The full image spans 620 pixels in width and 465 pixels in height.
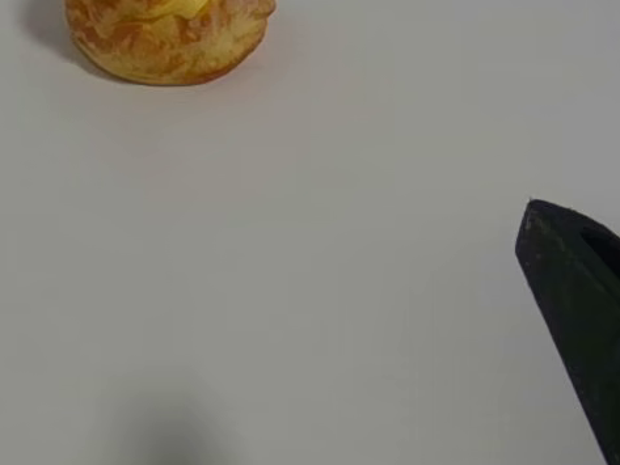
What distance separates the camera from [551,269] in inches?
4.75

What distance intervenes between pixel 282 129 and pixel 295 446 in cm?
12.4

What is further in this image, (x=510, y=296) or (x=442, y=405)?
(x=510, y=296)

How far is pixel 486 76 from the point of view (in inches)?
13.67

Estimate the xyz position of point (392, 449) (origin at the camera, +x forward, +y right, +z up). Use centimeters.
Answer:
(21.5, 1.9, -5.3)

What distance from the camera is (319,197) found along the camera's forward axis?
0.904 feet

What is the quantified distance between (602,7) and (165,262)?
26.1 cm

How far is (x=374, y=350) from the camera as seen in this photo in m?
0.236

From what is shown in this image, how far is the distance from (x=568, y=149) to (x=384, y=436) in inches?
5.84

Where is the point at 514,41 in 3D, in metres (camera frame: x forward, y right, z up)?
(0.370, 0.081, 0.078)

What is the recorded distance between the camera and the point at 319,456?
0.209 meters

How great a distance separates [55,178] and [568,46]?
227 mm

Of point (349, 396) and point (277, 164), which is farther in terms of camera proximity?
point (277, 164)

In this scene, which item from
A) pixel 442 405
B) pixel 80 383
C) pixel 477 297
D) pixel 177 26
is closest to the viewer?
pixel 80 383

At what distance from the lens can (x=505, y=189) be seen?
0.973 ft

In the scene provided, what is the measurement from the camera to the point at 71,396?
204 millimetres

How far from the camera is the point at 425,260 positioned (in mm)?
265

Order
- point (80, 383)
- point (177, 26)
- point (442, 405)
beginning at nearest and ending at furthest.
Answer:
point (80, 383), point (442, 405), point (177, 26)

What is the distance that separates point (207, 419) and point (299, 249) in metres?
0.067

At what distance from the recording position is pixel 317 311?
9.48 inches

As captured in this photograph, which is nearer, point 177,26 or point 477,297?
point 477,297

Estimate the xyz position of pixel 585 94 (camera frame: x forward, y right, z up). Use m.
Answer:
(0.351, 0.102, 0.053)

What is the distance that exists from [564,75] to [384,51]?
0.232 ft
